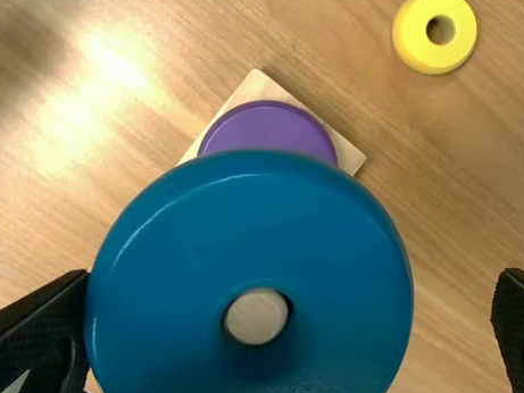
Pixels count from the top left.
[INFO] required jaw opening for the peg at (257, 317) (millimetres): 12
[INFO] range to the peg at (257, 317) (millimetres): 83
